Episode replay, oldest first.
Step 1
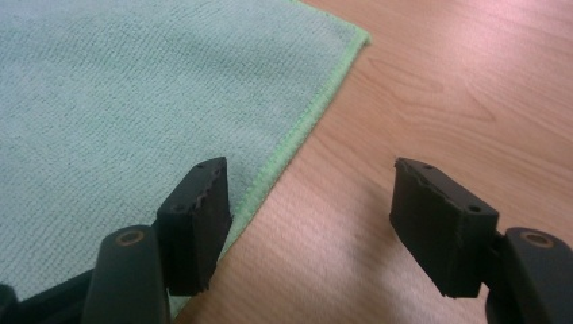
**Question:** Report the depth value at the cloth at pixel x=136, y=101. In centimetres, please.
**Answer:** 11.0 cm from the camera.

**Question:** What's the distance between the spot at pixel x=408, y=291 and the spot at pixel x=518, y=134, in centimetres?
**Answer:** Close to 8.6 cm.

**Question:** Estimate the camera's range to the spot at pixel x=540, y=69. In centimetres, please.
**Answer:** The depth is 14.3 cm.

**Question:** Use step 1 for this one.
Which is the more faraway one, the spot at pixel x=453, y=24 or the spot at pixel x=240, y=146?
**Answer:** The spot at pixel x=453, y=24 is the farther one.

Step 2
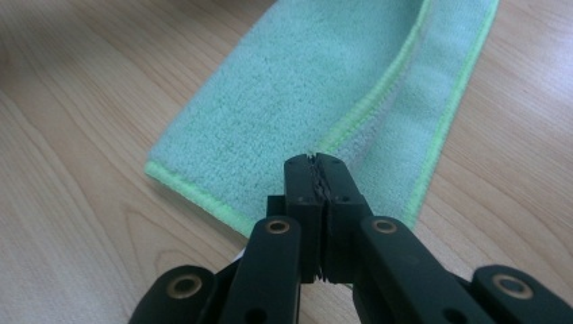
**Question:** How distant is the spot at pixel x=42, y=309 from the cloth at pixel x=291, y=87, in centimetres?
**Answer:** About 15.8 cm apart.

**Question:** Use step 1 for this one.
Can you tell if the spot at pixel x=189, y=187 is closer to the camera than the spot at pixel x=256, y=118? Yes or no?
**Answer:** Yes

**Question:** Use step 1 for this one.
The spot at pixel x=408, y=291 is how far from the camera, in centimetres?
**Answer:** 10.0 cm from the camera.

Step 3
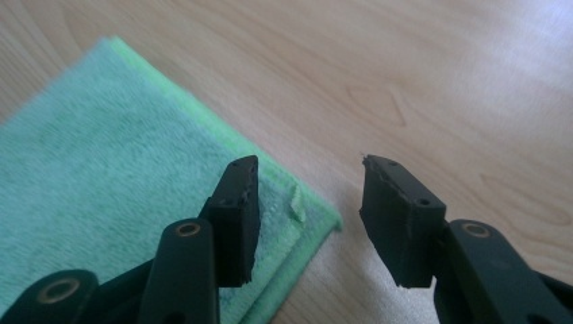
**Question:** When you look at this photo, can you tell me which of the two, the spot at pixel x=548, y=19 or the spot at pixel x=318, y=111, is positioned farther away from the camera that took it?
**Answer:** The spot at pixel x=548, y=19 is deeper.

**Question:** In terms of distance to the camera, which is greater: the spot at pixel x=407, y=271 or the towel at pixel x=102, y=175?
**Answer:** Looks like the towel at pixel x=102, y=175.

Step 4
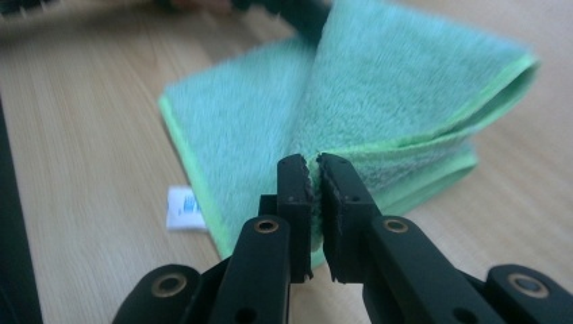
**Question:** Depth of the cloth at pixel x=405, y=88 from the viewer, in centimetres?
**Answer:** Depth: 14.0 cm.

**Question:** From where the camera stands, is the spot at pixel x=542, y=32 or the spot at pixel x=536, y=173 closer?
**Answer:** the spot at pixel x=536, y=173

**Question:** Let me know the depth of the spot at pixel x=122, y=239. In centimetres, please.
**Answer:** It's about 14.4 cm away.

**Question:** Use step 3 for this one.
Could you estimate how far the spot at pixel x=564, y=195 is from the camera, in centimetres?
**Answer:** Around 12.3 cm.

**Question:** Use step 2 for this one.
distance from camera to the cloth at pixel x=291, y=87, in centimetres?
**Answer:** That's 17.1 cm.

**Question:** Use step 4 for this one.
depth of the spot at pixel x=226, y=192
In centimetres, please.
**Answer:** About 14.5 cm.

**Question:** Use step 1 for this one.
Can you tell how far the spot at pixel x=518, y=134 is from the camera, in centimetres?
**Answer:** Depth: 12.7 cm.

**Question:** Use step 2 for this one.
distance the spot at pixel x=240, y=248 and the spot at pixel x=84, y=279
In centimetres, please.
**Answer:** Best guess: 7.0 cm.

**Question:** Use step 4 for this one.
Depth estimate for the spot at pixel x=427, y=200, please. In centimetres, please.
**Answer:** Somewhere near 12.9 cm.

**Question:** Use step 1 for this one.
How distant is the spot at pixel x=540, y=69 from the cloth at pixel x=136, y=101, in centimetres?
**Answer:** Around 18.4 cm.

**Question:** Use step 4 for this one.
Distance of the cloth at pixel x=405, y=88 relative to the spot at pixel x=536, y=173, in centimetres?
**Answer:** About 7.6 cm apart.

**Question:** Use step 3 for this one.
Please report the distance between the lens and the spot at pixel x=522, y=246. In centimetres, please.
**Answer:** The spot at pixel x=522, y=246 sits about 11.5 cm away.

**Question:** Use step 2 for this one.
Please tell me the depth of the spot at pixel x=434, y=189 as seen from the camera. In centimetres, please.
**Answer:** 14.6 cm or so.

